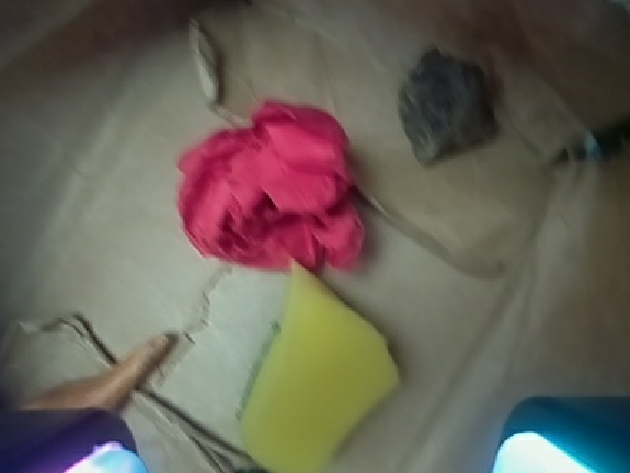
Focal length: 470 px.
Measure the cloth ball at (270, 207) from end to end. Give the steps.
True span ≈ 5.6 cm
Endpoints: (268, 102), (272, 270)
Span in pixels = √((272 − 268)² + (270 − 102)²) = 168 px
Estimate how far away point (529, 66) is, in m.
0.150
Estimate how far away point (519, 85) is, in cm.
15.6
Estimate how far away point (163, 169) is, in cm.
18.5
